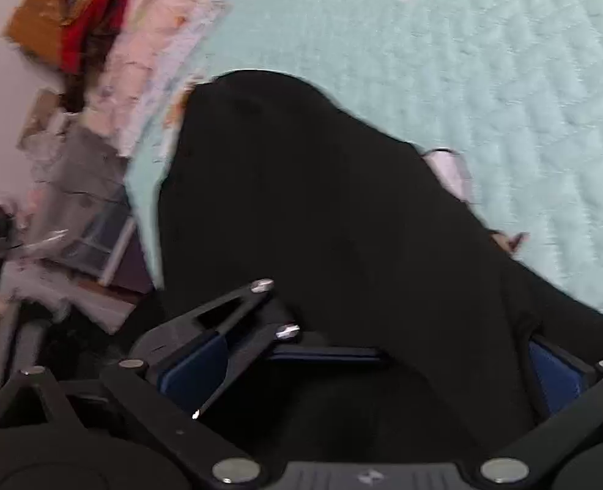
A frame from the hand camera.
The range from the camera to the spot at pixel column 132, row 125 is 0.928 m.
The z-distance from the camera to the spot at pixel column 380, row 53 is 0.323 m.
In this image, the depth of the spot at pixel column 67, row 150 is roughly 1.228 m.
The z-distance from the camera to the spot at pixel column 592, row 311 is 0.133 m.
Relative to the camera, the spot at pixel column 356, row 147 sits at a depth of 0.250 m.
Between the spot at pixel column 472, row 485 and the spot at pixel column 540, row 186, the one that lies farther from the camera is the spot at pixel column 540, row 186.
